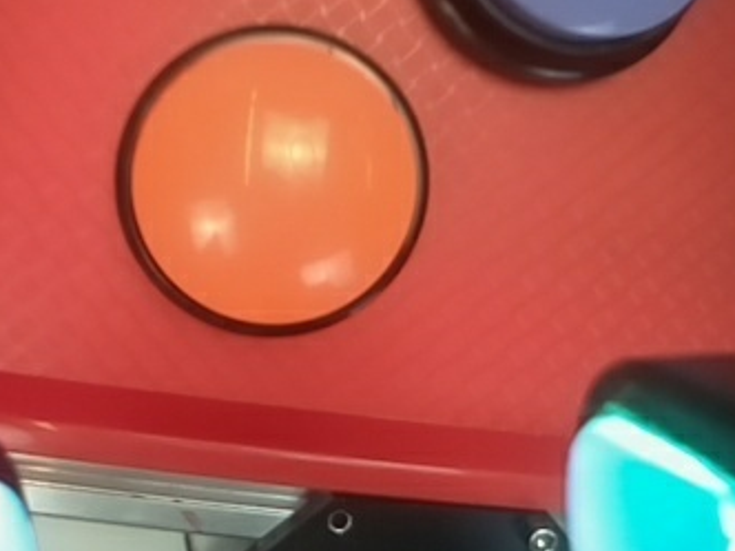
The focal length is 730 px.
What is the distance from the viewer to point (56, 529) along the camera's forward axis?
221 mm

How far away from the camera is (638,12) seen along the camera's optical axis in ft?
0.622

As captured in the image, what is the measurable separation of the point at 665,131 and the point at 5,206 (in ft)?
0.663

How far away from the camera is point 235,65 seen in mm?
177

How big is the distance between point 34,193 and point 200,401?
3.10 inches

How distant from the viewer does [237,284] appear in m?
0.183

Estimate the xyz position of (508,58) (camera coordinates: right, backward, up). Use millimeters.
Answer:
(40, -207, 62)

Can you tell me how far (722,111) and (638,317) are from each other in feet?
0.231

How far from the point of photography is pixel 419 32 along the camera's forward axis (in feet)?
0.704

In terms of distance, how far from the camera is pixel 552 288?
0.756 ft

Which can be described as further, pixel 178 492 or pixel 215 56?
pixel 178 492

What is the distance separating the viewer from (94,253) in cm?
21.0

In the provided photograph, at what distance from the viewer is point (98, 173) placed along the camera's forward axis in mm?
207

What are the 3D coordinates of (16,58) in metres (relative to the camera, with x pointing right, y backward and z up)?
(-0.102, -0.200, 0.063)

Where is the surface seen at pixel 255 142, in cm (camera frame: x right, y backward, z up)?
(-2.7, -17.8, 3.3)

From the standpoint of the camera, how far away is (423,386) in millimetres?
229

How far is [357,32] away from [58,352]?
13.0 cm

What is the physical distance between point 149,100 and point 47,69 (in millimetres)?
46

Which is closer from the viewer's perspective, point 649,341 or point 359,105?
point 359,105

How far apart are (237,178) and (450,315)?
0.273 ft

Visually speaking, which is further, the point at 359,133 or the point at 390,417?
the point at 390,417
